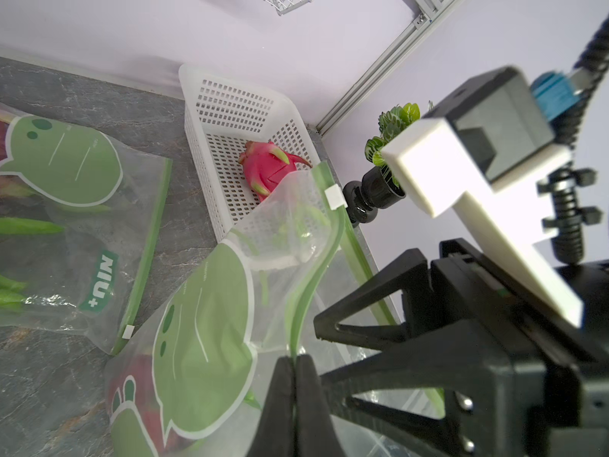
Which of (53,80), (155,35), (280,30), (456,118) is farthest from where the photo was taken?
(280,30)

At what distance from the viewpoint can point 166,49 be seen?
46.1cm

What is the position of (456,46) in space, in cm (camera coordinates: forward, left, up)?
(62.6, -35.6, 40.2)

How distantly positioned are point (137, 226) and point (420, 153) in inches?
14.54

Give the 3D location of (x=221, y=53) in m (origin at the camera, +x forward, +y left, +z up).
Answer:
(0.515, 0.172, 0.339)

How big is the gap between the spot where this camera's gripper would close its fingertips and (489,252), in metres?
0.096

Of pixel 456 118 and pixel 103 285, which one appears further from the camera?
pixel 103 285

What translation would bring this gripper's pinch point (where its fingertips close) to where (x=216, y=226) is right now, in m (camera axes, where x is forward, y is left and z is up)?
(0.331, 0.144, 0.052)

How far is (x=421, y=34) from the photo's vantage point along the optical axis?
658 millimetres

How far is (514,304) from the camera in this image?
102 mm

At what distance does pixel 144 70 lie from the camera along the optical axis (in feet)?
1.551

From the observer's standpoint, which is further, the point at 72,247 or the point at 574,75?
the point at 72,247

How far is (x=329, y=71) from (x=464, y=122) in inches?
27.52

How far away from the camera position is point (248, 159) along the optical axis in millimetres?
475

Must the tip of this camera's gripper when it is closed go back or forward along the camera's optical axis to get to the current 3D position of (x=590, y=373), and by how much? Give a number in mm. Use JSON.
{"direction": "back", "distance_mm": 19}

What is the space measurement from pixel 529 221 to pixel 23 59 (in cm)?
60.1

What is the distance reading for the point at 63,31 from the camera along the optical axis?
37.0 cm

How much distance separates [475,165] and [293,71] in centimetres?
65.0

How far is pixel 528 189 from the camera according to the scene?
98 mm

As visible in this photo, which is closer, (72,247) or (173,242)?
(72,247)

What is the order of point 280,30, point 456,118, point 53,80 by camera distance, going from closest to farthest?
point 456,118
point 53,80
point 280,30

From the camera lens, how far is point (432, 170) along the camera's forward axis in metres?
0.092

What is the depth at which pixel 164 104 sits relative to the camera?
479 mm

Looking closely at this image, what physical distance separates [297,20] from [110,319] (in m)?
0.592

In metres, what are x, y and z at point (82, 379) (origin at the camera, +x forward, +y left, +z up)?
(0.264, 0.241, -0.153)

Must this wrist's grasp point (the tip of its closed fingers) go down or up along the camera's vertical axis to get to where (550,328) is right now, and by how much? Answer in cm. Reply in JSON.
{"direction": "up", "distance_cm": 1.7}

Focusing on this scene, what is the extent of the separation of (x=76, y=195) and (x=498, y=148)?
364 millimetres
